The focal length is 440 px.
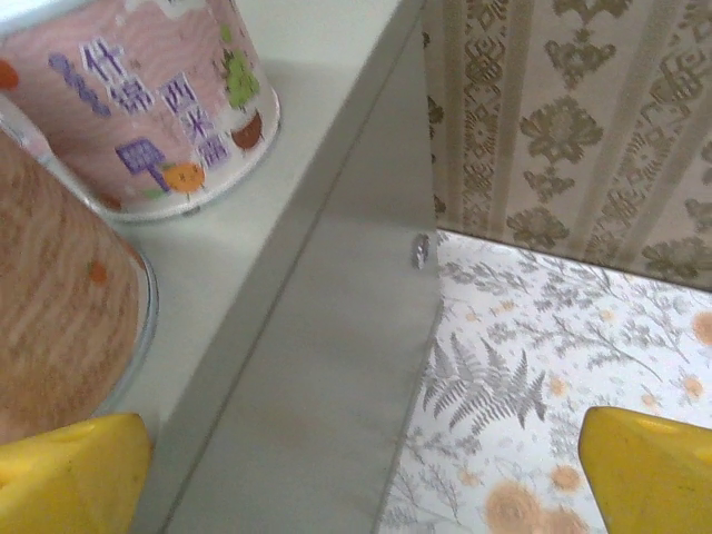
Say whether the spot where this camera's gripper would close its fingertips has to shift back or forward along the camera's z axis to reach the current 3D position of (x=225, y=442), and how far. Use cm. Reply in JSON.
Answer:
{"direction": "forward", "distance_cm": 3.0}

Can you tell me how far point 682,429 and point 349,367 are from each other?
0.153 metres

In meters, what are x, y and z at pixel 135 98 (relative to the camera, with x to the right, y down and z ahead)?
(-0.053, -0.040, 0.102)

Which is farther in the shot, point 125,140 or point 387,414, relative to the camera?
point 387,414

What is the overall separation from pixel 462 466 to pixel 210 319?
357mm

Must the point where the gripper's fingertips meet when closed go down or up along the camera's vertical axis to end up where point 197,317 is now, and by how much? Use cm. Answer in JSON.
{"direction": "up", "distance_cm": 2.2}

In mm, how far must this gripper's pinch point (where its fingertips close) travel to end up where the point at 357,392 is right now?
148

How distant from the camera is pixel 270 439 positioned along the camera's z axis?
5.87 inches

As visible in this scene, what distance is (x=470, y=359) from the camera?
44.9 centimetres

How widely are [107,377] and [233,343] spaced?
3.0 cm

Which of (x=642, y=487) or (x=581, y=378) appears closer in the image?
(x=642, y=487)

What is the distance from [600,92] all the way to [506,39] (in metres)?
0.086

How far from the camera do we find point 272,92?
14.6 centimetres

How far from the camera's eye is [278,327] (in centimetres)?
13.9

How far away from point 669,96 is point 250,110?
336mm

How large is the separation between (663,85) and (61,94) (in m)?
0.378

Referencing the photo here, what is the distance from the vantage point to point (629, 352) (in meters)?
0.423

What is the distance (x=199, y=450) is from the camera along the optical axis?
0.112m

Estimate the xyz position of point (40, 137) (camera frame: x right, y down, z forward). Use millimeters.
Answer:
(-79, -32, 106)

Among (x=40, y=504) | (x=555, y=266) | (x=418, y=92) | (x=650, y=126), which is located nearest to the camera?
(x=40, y=504)

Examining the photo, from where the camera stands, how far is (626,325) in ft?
1.437

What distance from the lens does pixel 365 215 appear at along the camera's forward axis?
0.634 ft

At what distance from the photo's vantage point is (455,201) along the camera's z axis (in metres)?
0.514

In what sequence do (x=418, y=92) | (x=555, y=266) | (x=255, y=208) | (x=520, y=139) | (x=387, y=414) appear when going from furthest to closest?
(x=555, y=266) → (x=520, y=139) → (x=387, y=414) → (x=418, y=92) → (x=255, y=208)

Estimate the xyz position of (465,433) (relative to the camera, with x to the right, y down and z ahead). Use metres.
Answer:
(0.101, 0.159, 0.412)

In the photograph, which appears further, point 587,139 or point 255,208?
point 587,139

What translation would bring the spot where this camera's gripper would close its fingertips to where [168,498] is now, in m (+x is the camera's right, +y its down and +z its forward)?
(-0.047, 0.021, 0.011)
